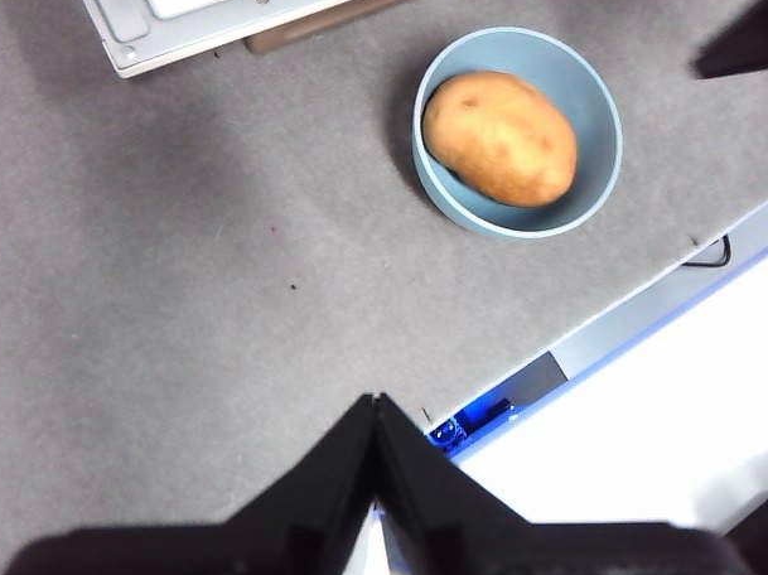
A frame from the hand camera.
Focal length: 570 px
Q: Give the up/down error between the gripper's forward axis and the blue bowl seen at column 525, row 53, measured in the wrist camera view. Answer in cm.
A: Nudge it 8.7cm up.
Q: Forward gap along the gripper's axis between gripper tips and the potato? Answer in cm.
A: The potato: 21.4cm.
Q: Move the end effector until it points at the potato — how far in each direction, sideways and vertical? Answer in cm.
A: Go 6.2cm to the right and 4.9cm up.
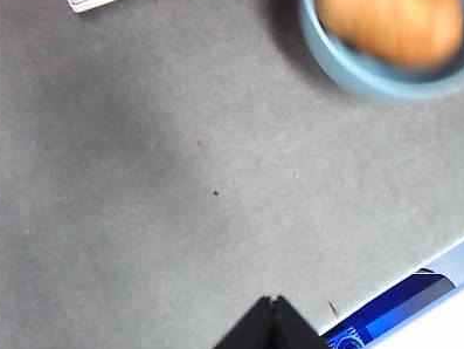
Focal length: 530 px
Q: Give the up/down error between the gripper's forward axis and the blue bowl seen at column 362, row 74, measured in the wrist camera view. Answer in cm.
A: Nudge it 3.3cm up.
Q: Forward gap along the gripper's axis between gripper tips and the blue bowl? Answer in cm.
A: The blue bowl: 23.0cm.
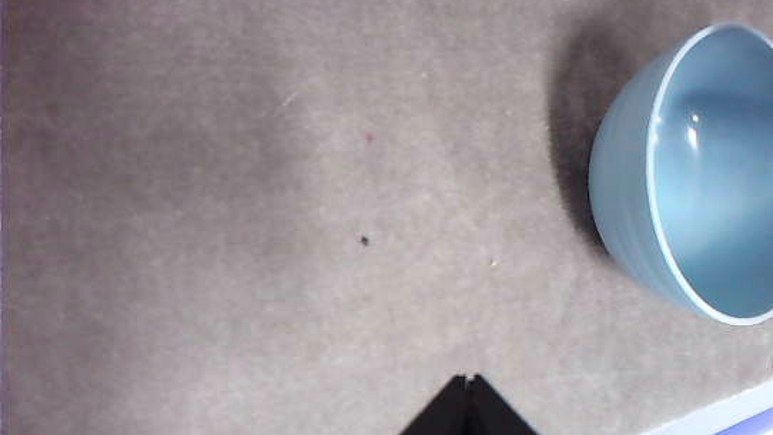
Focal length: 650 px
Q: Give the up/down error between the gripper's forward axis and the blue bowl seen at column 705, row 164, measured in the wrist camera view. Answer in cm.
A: Nudge it 0.5cm up.
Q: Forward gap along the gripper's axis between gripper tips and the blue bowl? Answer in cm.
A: The blue bowl: 21.8cm.
